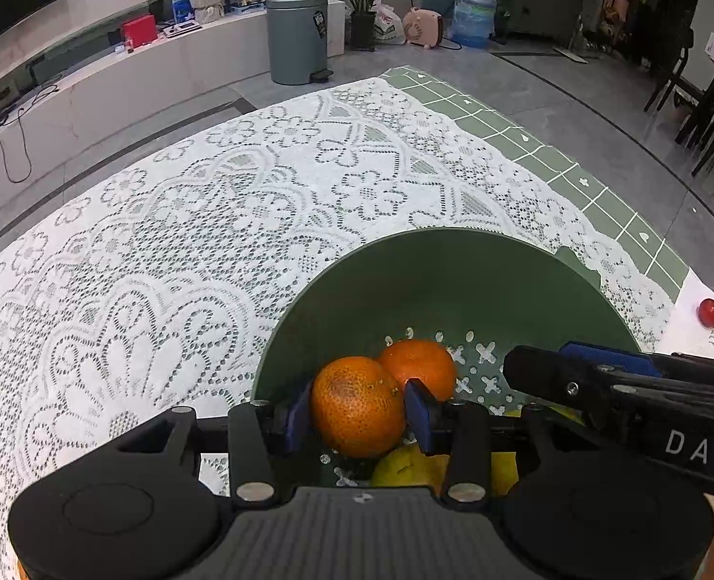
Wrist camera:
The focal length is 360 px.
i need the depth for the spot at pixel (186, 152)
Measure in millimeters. 354 millimeters.
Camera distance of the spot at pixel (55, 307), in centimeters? 23.8 centimeters.
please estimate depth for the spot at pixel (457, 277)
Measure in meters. 0.203 meters.
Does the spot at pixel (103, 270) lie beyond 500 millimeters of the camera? No.
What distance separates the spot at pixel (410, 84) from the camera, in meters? 0.466 meters.
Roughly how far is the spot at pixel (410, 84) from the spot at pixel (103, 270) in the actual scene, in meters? 0.464 meters.
